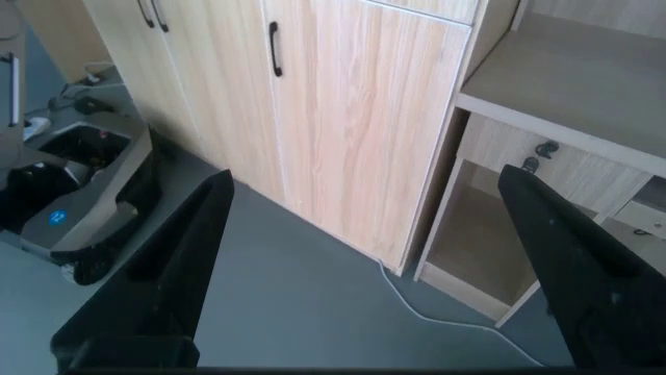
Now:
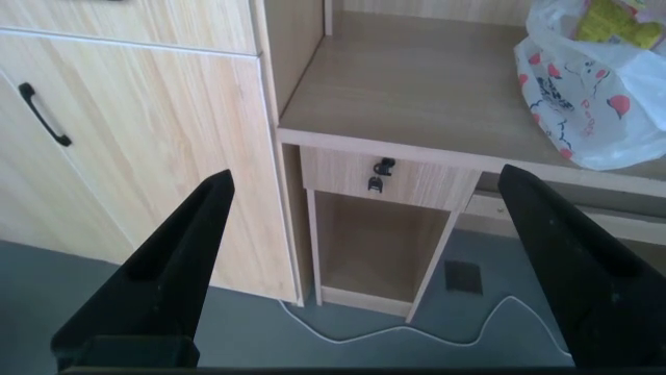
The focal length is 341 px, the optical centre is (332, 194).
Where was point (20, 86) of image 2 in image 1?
[270, 24]
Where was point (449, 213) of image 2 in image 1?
[595, 214]
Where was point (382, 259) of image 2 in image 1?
[489, 258]
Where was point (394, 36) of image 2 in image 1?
[580, 42]
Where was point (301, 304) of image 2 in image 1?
[399, 274]
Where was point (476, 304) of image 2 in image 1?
hidden
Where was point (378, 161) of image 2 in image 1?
[542, 143]
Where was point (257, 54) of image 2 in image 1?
[471, 24]
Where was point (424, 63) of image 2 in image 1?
[608, 69]
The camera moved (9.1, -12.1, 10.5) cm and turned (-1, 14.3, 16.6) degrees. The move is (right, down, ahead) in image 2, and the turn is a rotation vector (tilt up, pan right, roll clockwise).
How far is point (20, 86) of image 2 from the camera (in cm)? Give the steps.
In image 1: (270, 24)
Lens distortion: small
Corrected for the turn = (270, 24) rotated by (1, -14.3, -16.6) degrees = (122, 39)
Parallax in x = 122 − 20 = 102 px
Pixels from centre = 122 − 332 = -210 px
Depth = (focal length × move right − pixels from centre × move ahead) ÷ parallax = (341 × 9.1 − (-210) × 10.5) ÷ 102 = (3103.1 − (-2205)) ÷ 102 = 5308.1 ÷ 102 = 52.0 cm
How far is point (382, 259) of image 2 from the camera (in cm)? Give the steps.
In image 1: (489, 258)
Lens distortion: small
Corrected for the turn = (489, 258) rotated by (1, -14.3, -16.6) degrees = (405, 215)
Parallax in y = 215 − 259 = -44 px
Pixels from centre = 215 − 194 = 21 px
Depth = (focal length × move down − pixels from centre × move ahead) ÷ parallax = (341 × (-12.1) − 21 × 10.5) ÷ (-44) = (-4126.1 − 220.5) ÷ (-44) = -4346.6 ÷ (-44) = 98.8 cm
